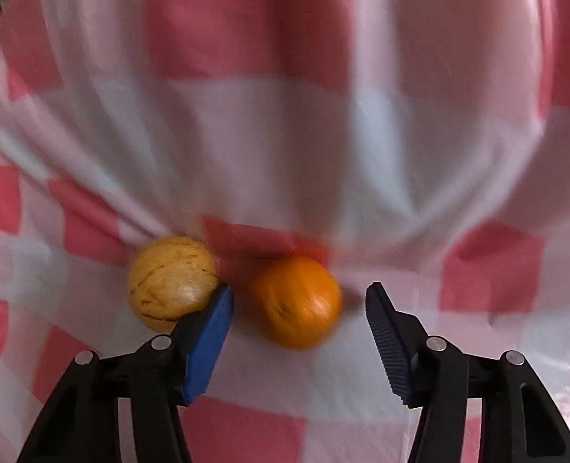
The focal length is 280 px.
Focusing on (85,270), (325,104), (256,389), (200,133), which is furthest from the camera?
(85,270)

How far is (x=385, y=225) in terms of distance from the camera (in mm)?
101

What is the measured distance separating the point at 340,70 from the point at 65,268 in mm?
202

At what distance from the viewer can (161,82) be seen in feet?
0.24

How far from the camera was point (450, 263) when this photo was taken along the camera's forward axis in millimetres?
120

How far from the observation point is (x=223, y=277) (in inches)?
5.40

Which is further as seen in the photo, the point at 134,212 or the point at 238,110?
the point at 134,212

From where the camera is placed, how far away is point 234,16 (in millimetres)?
53

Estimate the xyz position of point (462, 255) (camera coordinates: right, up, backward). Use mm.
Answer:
(85, -12, -115)

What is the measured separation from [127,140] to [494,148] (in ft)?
0.44

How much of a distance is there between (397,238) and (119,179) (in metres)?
0.13

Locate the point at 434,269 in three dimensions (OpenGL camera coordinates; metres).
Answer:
(0.074, -0.019, -0.124)

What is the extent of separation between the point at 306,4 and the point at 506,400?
4.33 inches

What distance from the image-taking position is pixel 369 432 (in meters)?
0.09

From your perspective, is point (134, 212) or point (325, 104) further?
point (134, 212)

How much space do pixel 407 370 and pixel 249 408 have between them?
7.3cm

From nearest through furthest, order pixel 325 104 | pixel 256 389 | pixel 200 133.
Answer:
pixel 325 104
pixel 200 133
pixel 256 389

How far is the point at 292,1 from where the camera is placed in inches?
1.87

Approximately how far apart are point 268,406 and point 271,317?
4.3 cm

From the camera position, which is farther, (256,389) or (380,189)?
(256,389)

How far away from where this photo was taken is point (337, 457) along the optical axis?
87 millimetres

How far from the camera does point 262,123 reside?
0.254 feet

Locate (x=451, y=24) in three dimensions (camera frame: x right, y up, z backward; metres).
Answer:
(0.036, 0.045, -0.040)
